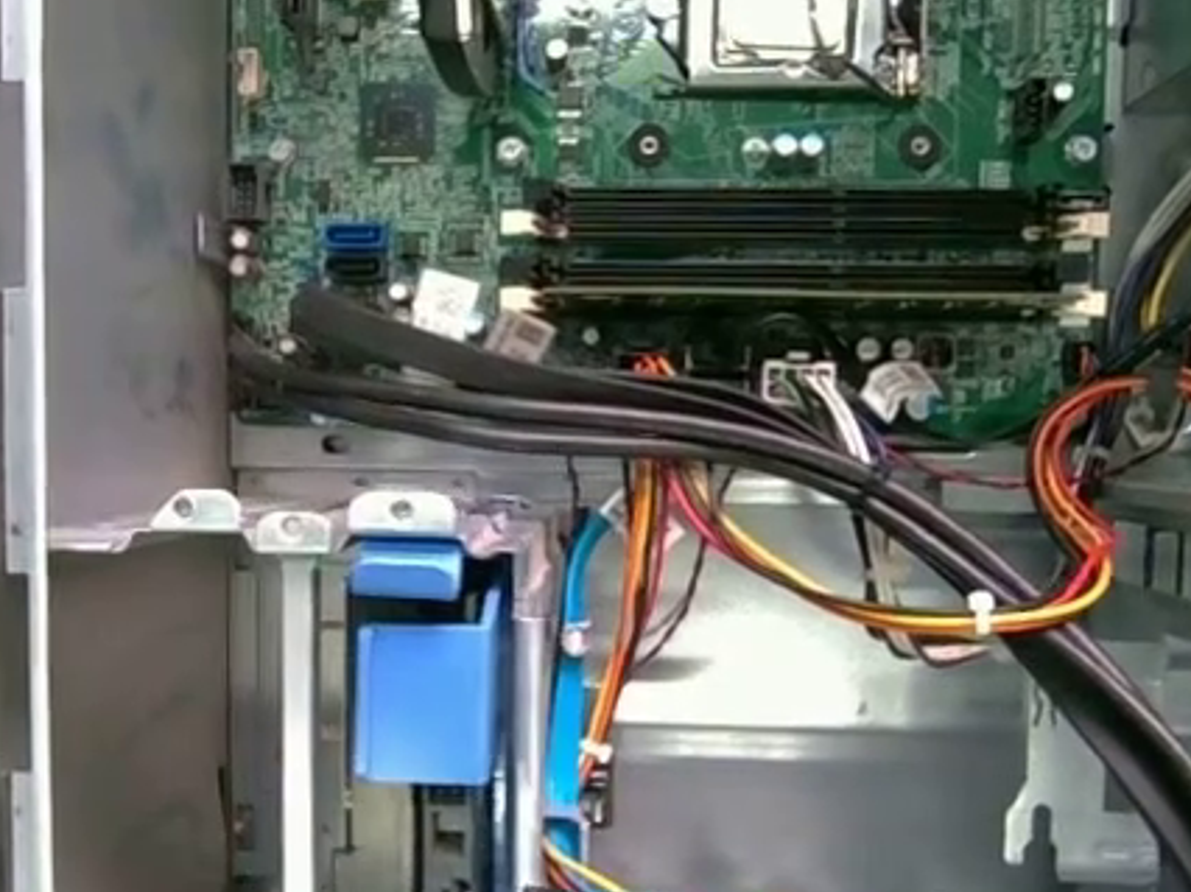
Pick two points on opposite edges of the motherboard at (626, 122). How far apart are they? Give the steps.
Real size ≈ 24.4 cm
Opposite edges: (234, 119), (1106, 127)
Size in pixels = √((1106 − 234)² + (127 − 119)²) = 872 px
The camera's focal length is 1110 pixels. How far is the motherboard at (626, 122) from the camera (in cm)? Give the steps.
Distance = focal length × real size ÷ size in pixels = 1110 × 24.4 ÷ 872 = 31.1 cm
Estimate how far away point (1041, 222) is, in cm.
29.3
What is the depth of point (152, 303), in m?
0.276
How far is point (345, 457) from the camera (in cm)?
33.1
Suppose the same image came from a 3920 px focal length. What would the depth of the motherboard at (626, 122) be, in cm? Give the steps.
Distance = focal length × real size ÷ size in pixels = 3920 × 24.4 ÷ 872 = 109.7 cm
